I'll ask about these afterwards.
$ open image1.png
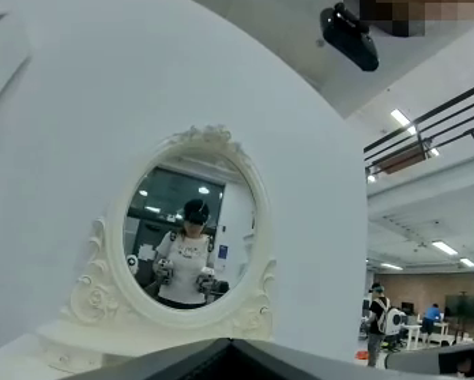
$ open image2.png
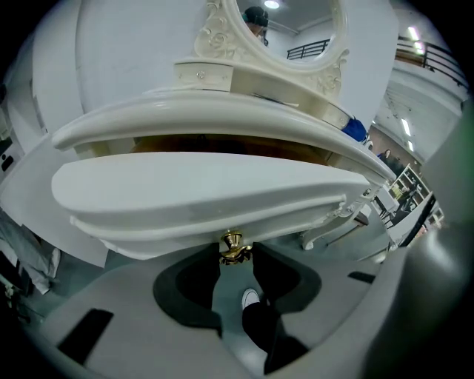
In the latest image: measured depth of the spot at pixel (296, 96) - 13 in
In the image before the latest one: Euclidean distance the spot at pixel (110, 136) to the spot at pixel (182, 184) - 12 in
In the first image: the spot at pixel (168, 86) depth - 33 in
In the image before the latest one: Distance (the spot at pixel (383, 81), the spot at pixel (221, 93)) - 208 in
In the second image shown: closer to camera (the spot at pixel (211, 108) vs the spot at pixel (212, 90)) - The spot at pixel (211, 108)
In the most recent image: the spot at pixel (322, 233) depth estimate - 23 in
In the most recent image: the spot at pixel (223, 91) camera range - 11 in
